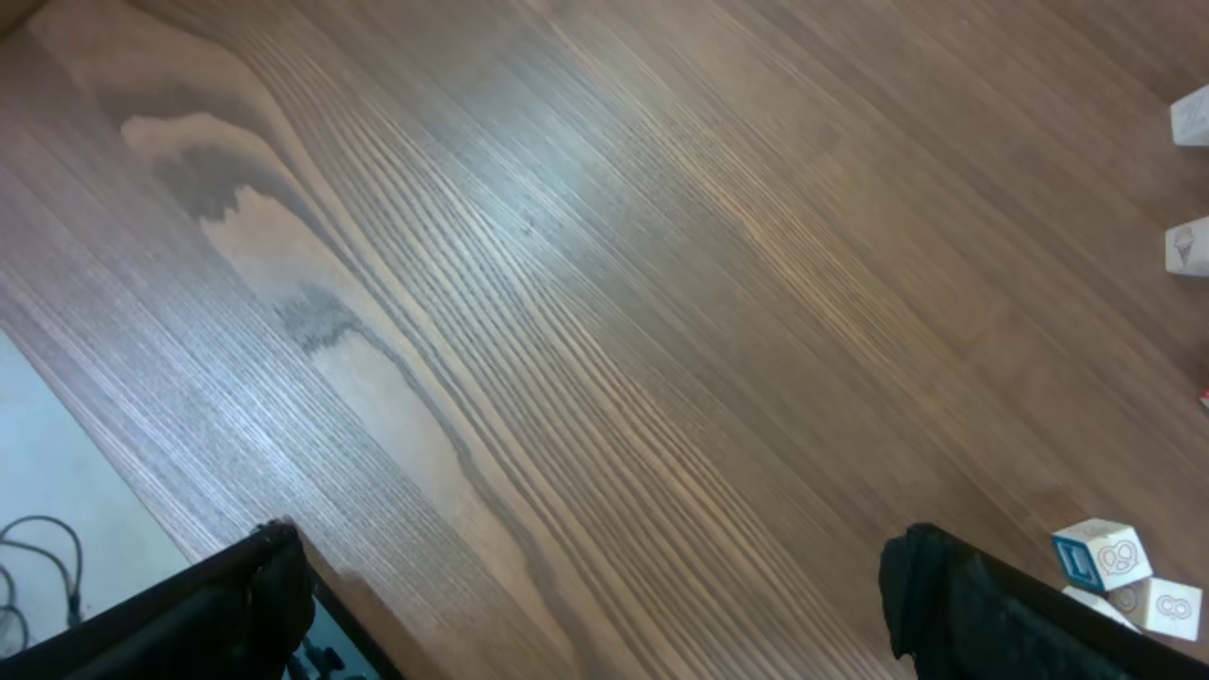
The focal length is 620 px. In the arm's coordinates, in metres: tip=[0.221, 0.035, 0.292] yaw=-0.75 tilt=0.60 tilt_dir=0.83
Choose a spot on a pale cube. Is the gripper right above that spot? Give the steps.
Pale cube: pixel (1098, 546)
Where the gripper would land: (606, 460)
Gap right in the picture: about 0.291 m
Gap up in the picture: about -0.047 m
Picture right, in the arm's axes = (cos(yaw), sin(yaw)) = (cos(-0.75), sin(-0.75)) = (0.732, -0.682)
Picture up, in the arm's axes = (-sin(yaw), cos(yaw)) = (0.682, 0.732)
Move = gap right * picture right + gap up * picture up = 0.291 * (0.732, -0.682) + (-0.047) * (0.682, 0.732) = (0.181, -0.233) m
Target = tip + move = (0.221, 0.035) + (0.181, -0.233) = (0.402, -0.198) m
Distance to move = sqrt(0.181^2 + (-0.233)^2) = 0.295 m
Lined up (within 0.02 m)? 0.295 >= 0.02, so no
